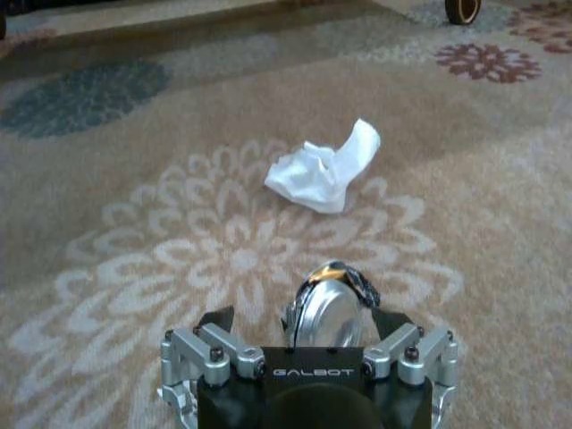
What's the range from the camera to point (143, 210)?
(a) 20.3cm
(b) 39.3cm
(b)

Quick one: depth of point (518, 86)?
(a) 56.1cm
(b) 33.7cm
(a)

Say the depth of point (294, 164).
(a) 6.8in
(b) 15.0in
(b)

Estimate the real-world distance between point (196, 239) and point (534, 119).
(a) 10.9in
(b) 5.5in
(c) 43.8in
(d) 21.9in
(d)

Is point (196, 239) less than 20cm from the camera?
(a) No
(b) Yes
(a)

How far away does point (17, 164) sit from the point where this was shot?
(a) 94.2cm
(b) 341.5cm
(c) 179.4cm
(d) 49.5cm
(d)

